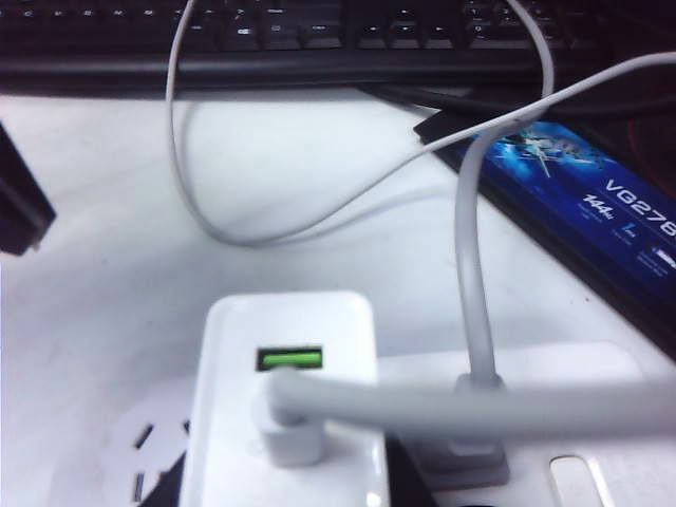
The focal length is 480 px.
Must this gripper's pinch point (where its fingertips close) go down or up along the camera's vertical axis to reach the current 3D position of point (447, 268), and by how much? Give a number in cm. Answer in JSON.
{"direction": "up", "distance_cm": 3.0}

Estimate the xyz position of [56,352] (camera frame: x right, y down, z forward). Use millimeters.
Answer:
(-116, 40, 195)

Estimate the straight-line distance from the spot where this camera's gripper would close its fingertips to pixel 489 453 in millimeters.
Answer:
60

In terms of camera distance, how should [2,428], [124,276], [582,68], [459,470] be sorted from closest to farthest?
[459,470], [2,428], [124,276], [582,68]

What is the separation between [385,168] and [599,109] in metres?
0.11

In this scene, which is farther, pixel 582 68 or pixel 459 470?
pixel 582 68

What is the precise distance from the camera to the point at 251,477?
0.253ft

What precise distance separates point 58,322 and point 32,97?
17.0cm

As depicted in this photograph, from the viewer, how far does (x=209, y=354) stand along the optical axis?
89 millimetres

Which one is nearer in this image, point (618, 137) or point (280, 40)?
point (618, 137)

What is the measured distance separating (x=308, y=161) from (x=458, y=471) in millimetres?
174

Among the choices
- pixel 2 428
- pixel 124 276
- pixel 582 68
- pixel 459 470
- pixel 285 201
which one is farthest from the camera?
pixel 582 68

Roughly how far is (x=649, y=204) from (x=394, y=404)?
0.680ft

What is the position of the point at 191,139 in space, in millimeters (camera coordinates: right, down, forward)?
(-85, -63, 270)

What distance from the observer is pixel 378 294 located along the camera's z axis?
0.21 m

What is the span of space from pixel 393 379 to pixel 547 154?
152 millimetres

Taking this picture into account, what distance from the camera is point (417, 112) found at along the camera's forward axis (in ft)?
0.92

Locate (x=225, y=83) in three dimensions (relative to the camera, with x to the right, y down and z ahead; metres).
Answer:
(-0.068, -0.097, 0.278)

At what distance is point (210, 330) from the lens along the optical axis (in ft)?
0.30

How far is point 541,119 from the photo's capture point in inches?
10.06

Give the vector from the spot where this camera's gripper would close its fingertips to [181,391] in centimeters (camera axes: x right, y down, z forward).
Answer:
(-4.3, 0.7, 5.7)

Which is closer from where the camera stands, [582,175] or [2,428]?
[2,428]

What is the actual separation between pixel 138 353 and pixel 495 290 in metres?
0.15

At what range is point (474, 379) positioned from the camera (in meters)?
0.11

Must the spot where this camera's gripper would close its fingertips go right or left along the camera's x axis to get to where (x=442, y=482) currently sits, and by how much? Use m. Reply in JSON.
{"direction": "right", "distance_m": 0.036}

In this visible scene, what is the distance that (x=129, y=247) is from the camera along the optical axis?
0.740 ft

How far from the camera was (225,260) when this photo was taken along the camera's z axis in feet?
0.72
